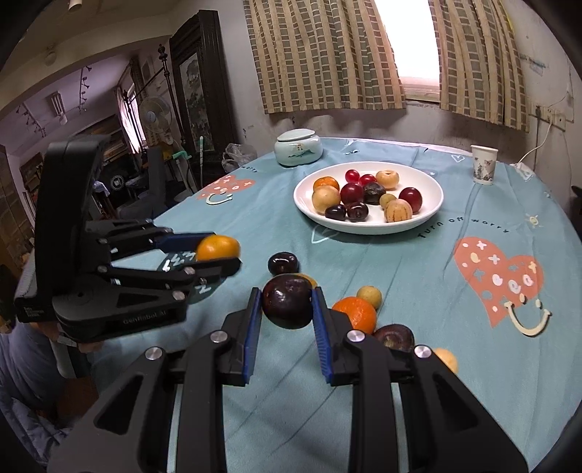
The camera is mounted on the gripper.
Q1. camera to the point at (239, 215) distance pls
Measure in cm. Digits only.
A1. 40.7

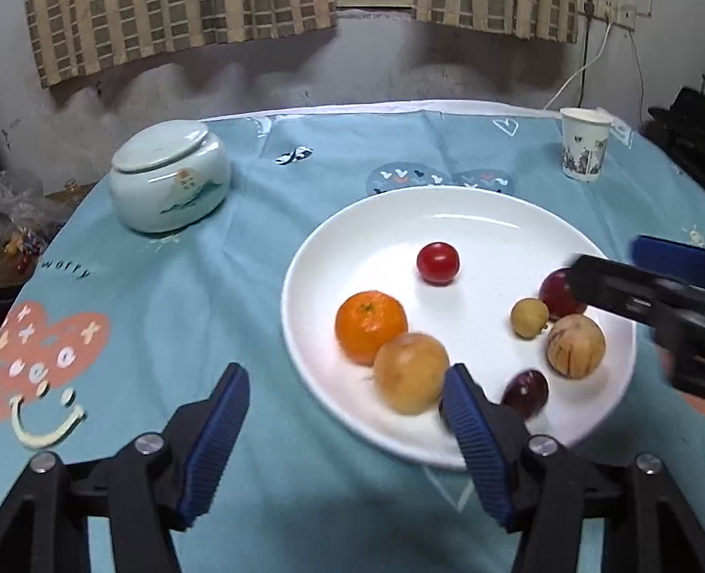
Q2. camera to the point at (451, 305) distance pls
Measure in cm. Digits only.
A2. 28.0

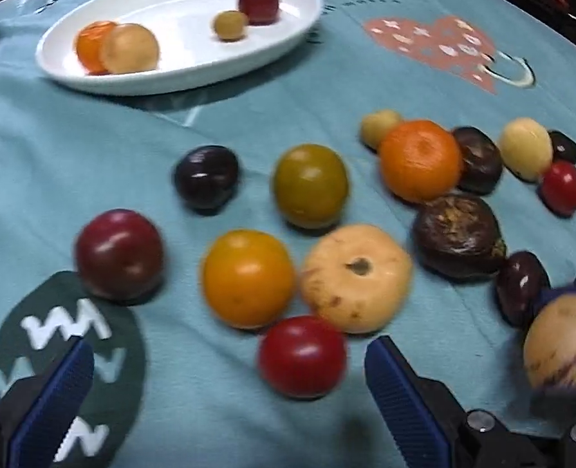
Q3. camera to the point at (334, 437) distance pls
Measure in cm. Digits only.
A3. 13.1

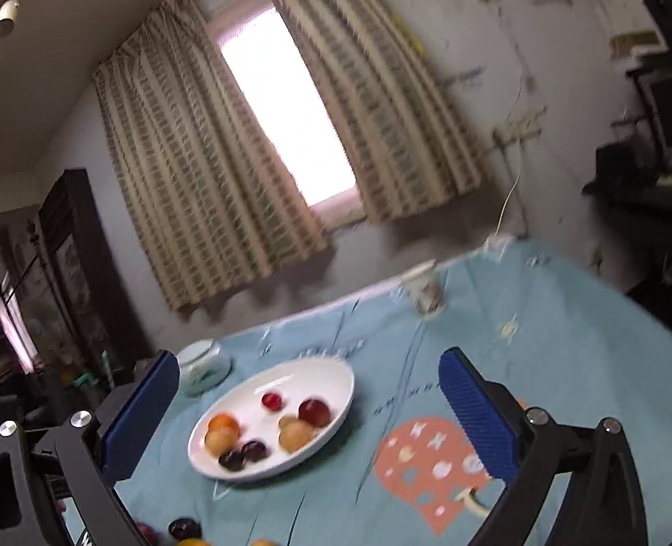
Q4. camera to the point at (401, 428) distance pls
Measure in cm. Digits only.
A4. 29.7

